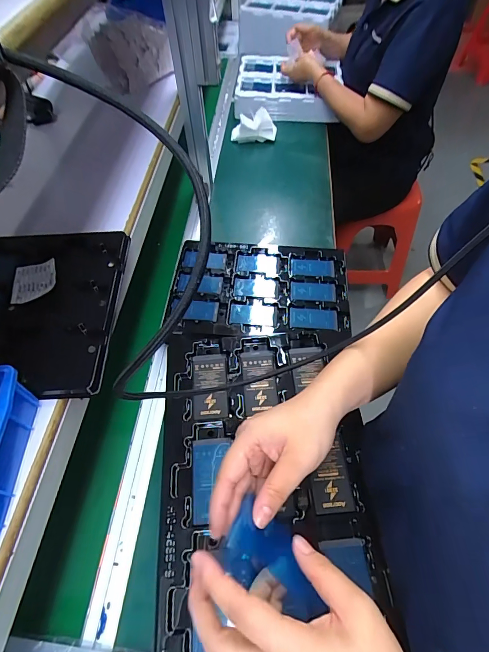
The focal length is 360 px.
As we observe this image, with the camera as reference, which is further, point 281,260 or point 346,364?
point 281,260

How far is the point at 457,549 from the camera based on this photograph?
7.67 inches

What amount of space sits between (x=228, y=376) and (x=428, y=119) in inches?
38.85

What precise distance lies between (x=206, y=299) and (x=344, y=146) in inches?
24.05

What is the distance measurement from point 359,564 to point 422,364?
22.5 cm

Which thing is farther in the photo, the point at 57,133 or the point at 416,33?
the point at 416,33

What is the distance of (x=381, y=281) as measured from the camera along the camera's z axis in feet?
4.674

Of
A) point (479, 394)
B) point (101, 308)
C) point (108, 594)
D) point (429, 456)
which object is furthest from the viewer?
point (108, 594)

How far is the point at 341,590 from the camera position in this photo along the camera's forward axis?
0.761 feet

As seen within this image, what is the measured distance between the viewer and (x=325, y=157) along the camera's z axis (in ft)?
3.181

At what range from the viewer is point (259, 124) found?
3.208 feet

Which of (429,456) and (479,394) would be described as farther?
(429,456)

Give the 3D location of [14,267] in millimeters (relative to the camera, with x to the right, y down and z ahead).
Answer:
(-283, -72, 441)

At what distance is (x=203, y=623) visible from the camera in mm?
226

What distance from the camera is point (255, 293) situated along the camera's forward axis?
661mm

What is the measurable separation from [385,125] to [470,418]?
0.945 metres

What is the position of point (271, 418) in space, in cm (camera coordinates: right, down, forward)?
(2.1, 7.4, 28.6)

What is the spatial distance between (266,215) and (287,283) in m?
0.223

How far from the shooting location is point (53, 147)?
0.704m

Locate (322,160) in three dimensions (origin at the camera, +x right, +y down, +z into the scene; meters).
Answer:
(0.208, -0.441, 0.960)

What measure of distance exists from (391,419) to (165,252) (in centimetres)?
66.4

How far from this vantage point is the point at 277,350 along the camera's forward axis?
457mm

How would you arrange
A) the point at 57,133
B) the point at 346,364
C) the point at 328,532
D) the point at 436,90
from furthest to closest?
the point at 436,90 > the point at 57,133 > the point at 328,532 > the point at 346,364
